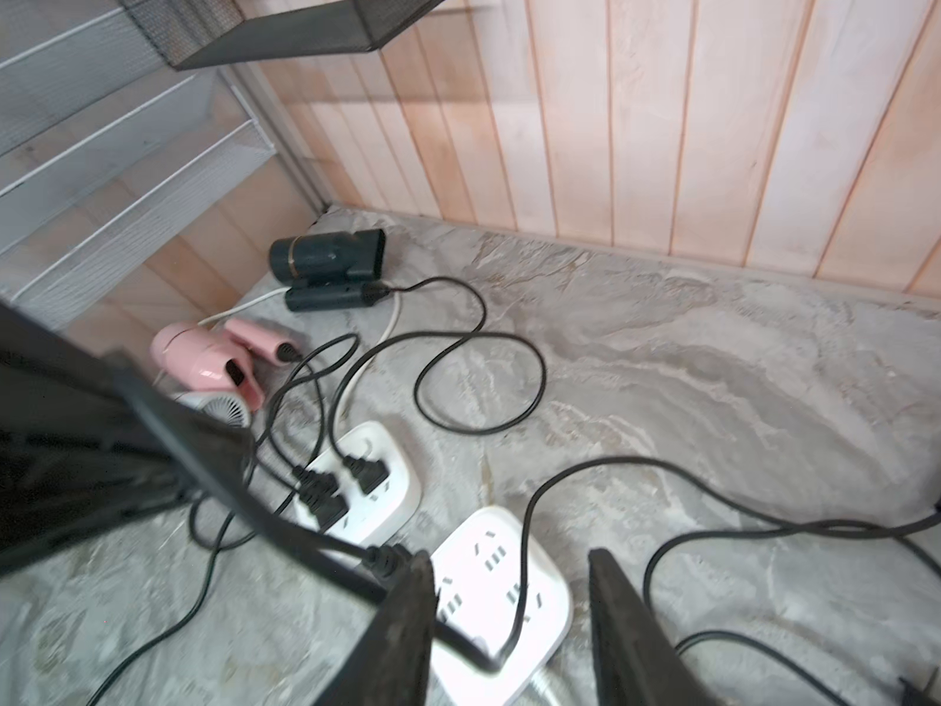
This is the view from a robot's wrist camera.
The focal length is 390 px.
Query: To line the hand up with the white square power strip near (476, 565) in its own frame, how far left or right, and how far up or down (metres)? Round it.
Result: 0.03 m to the left; 0.17 m down
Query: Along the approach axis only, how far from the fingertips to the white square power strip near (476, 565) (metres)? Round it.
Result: 0.13 m
